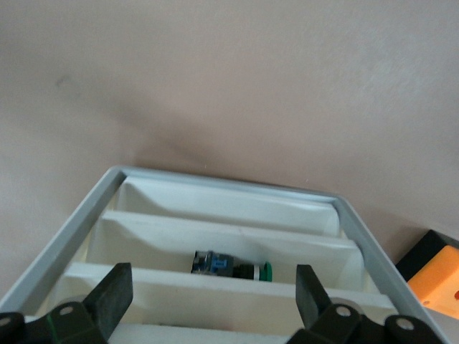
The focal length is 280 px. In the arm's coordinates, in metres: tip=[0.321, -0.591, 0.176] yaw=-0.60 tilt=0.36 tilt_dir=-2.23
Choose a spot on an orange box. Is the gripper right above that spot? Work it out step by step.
Orange box: at (434, 284)
Where the gripper would land: (225, 159)
Offset right in the image ≈ 0.257 m
Offset up in the image ≈ -0.150 m
Image right, in the arm's axes = (cos(yaw), sin(yaw)) = (cos(-0.60), sin(-0.60)) = (0.825, -0.565)
Image up, in the arm's axes = (-sin(yaw), cos(yaw)) = (0.565, 0.825)
Move = offset right × image right + offset up × image up = 0.257 × (0.825, -0.565) + (-0.150) × (0.565, 0.825) = (0.127, -0.269) m
Target = tip + move = (0.321, -0.591) + (0.127, -0.269) = (0.448, -0.860) m
Length of the move = √(0.127² + (-0.269)²) = 0.297 m
Lined up (within 0.02 m)? 0.297 ≥ 0.02, so no
